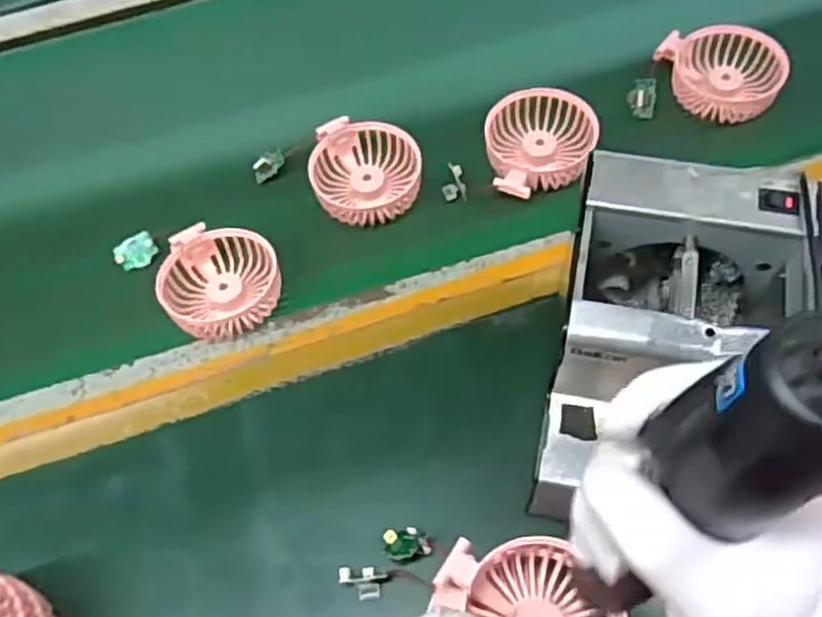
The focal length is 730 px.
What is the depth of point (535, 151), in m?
0.582
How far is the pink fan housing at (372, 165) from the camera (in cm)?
60.3
